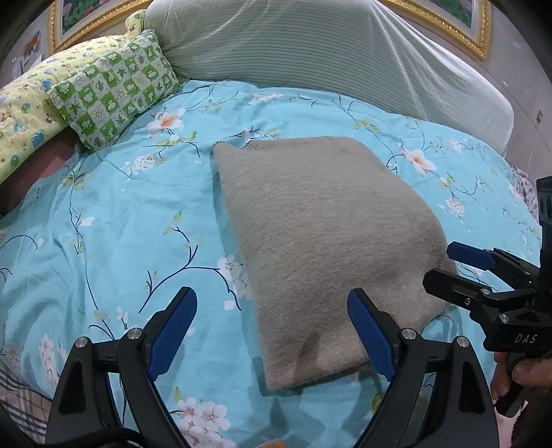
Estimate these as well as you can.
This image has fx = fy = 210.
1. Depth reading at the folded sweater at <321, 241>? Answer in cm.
17.1
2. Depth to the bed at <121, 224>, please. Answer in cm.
23.6
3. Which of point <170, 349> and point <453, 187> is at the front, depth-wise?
point <170, 349>
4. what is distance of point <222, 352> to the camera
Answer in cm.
16.6
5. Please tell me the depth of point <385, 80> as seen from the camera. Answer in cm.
43.9
